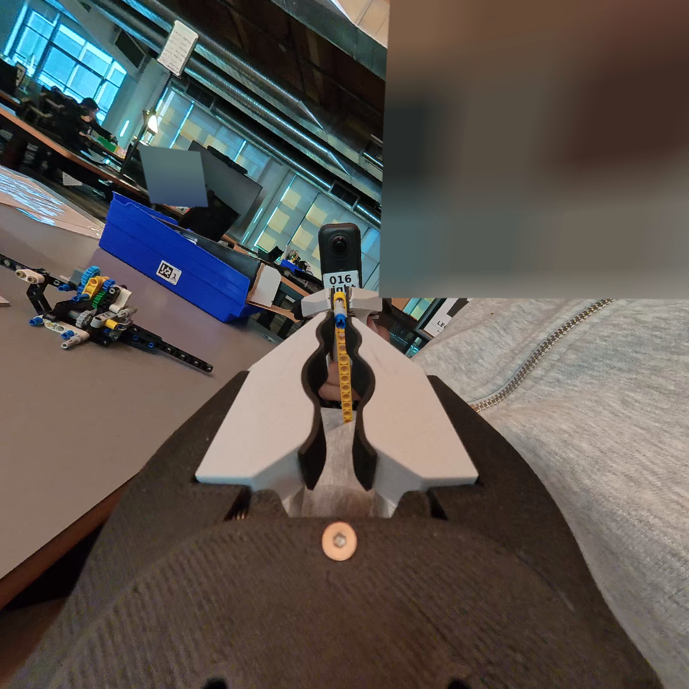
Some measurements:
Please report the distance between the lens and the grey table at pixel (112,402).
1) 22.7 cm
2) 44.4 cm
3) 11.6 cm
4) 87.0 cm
1) 22.7 cm
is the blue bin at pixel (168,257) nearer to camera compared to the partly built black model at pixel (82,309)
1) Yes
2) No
2) No
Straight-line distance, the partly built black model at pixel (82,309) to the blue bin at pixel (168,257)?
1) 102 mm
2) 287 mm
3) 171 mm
2) 287 mm
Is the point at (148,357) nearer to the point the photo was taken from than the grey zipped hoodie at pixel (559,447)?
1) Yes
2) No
2) No
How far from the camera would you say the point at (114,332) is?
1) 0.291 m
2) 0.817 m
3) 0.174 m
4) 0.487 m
1) 0.291 m
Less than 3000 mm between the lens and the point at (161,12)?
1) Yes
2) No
2) No
